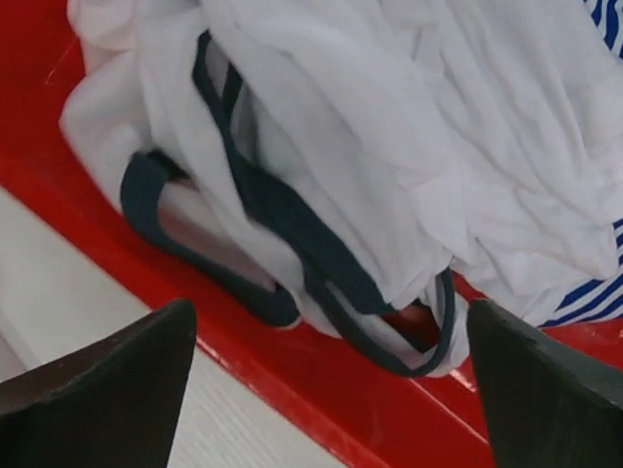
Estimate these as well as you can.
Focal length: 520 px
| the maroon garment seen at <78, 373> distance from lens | maroon garment not visible |
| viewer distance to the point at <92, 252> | 21.0 cm |
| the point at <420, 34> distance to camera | 19.1 cm |
